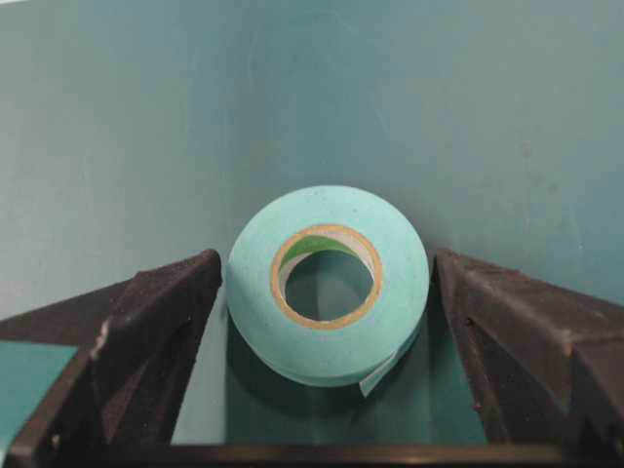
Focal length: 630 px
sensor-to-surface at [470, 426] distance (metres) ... 0.156
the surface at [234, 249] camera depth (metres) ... 0.171
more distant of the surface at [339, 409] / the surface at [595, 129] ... surface at [595, 129]
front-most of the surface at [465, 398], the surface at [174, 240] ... surface at [465, 398]
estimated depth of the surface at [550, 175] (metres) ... 0.183
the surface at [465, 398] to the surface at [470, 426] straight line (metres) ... 0.007
